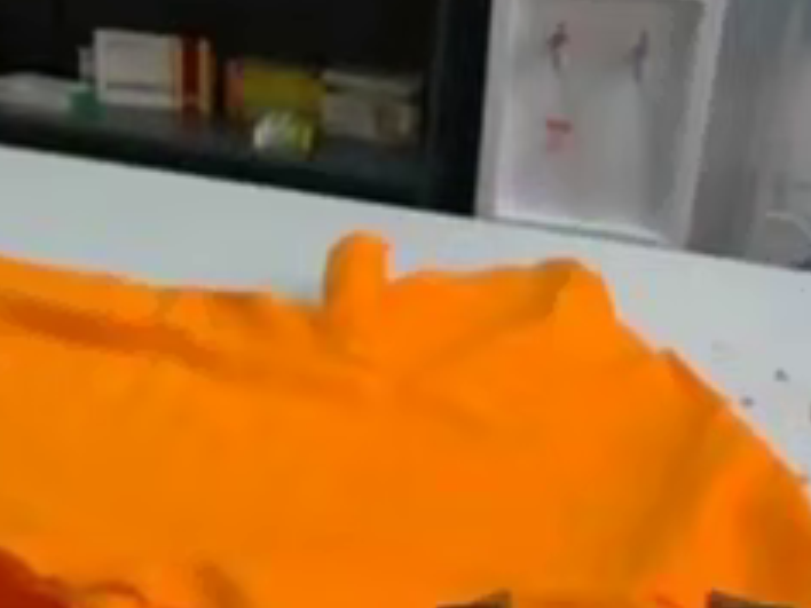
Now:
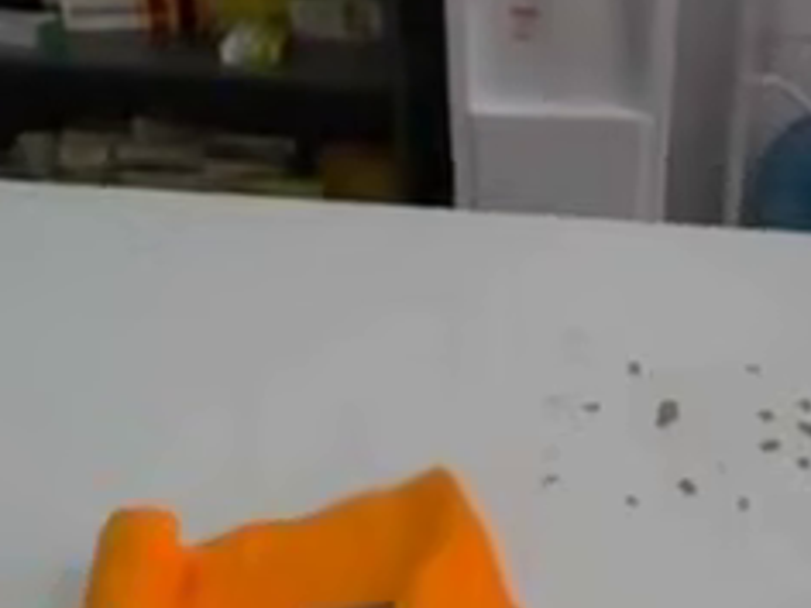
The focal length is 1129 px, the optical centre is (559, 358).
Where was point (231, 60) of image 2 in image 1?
[263, 143]
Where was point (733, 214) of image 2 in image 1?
hidden
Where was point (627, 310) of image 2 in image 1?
[763, 329]
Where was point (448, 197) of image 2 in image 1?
hidden
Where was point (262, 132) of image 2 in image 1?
hidden
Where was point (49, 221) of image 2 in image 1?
[185, 202]
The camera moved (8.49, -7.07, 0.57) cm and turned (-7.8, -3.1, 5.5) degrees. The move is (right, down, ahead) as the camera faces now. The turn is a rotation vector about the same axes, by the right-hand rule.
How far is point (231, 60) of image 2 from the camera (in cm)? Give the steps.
In image 1: (263, 143)
Lens distortion: small
With the camera's turn undone = (263, 143) rotated by (7.8, 3.1, -5.5) degrees = (291, 10)
Disparity in x = 291 - 231 = 60 px
Pixels from centre = 291 - 559 = -268 px
Depth = (focal length · move right - pixels from centre · move ahead) / disparity = (1129 · 8.49 - (-268) · 0.57) / 60 = (9585.21 - (-152.76)) / 60 = 9737.97 / 60 = 162.3 cm
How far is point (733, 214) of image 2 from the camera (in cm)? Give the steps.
In image 1: hidden, so can't triangulate
Depth ≈ 178.7 cm
